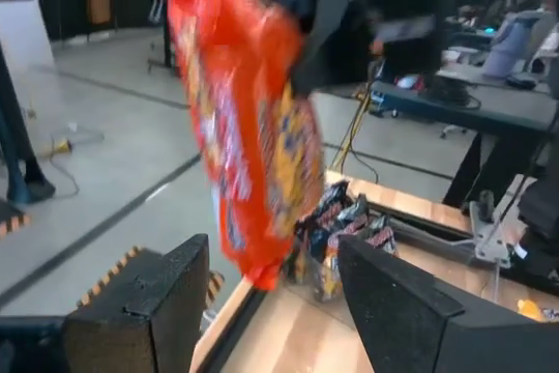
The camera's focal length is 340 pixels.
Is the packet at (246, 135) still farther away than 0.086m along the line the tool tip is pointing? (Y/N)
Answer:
N
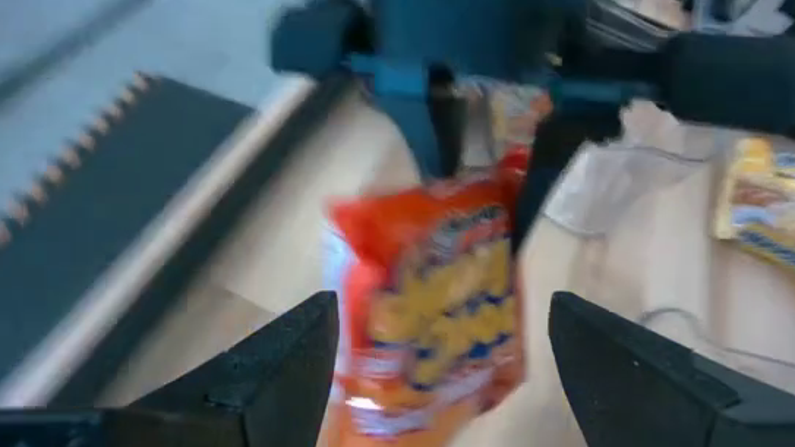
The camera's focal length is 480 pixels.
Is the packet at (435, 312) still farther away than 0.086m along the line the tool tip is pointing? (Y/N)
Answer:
N
